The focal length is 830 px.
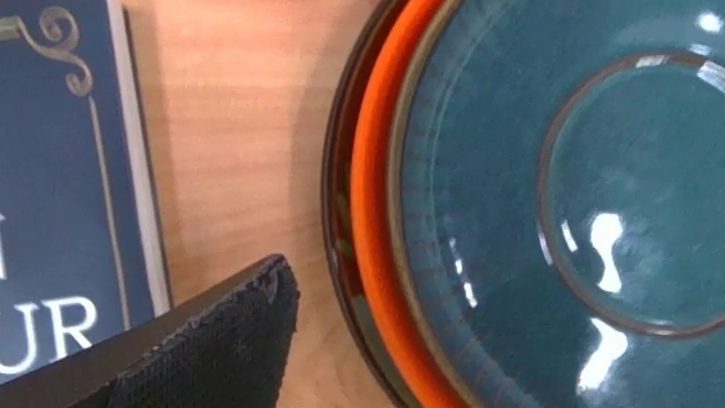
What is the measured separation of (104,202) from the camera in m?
0.182

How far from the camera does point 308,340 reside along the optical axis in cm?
21.0

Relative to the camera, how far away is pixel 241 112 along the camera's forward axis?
8.32 inches

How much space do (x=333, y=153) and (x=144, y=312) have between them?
0.051 metres

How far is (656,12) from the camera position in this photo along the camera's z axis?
0.193m

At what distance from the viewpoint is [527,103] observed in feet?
0.619

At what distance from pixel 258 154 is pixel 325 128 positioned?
0.057 feet

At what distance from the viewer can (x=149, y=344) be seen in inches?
4.28

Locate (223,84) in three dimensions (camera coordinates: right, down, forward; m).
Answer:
(-0.032, -0.029, 0.211)

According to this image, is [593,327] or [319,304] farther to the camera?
[319,304]

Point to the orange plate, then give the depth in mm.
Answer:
[374, 208], 180 mm

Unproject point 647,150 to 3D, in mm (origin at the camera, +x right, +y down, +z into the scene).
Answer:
(69, -13, 193)

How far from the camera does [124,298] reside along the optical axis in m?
0.182

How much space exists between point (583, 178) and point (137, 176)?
9.7cm

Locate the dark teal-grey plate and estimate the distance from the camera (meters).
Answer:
[662, 198], 0.193 meters

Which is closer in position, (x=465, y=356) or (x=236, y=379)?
(x=236, y=379)

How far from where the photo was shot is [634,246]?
192 millimetres

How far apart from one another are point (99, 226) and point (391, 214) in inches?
2.30

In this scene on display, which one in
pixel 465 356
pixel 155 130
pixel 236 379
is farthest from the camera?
pixel 155 130
